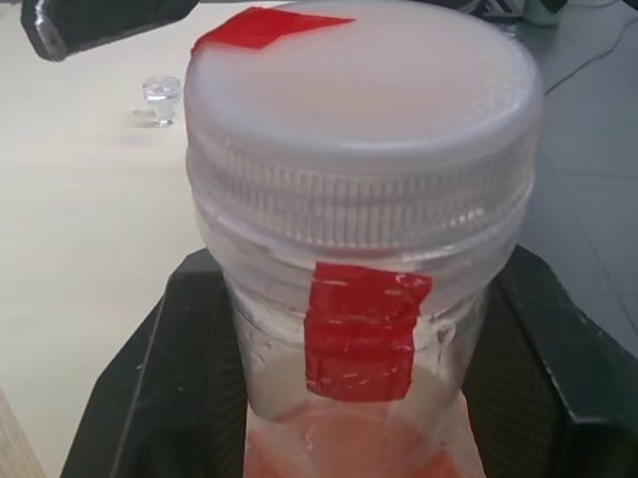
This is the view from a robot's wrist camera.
In terms of distance to the camera, which is greater: the surface at <6, 458> or the surface at <484, 362>?
Answer: surface at <6, 458>
From the camera, how far is the surface at <208, 58>? Measure in centimeters. Number only.
Answer: 6.1
From this vantage point, how far off is the surface at <549, 328>? Measure in centimeters. Number only.
Answer: 6.4
How far do you reckon the surface at <484, 362> is from the surface at <208, 58>? Measure in centimeters. Number only.
Answer: 5.0
What distance separates the surface at <258, 318> from the camera? Measure in centimeters. Number only.
Answer: 6.6
What's the distance to the surface at <342, 210> from the camera position? Measure in centimeters. Number only.
Answer: 5.3
